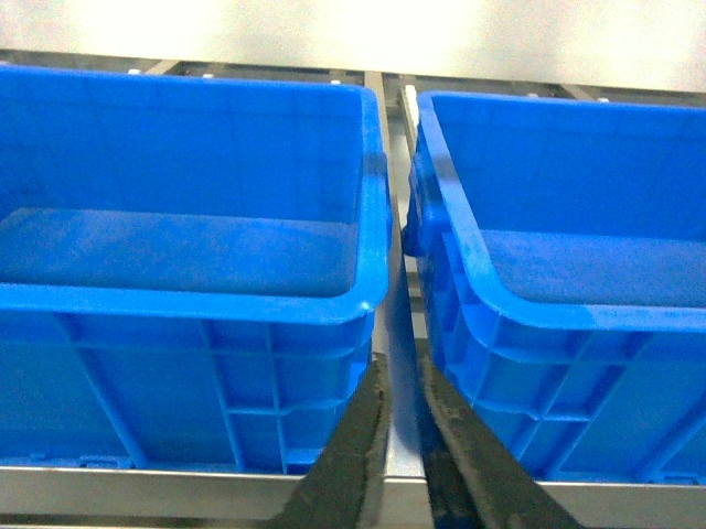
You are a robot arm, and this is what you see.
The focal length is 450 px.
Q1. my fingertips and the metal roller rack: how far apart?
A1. Approximately 299 mm

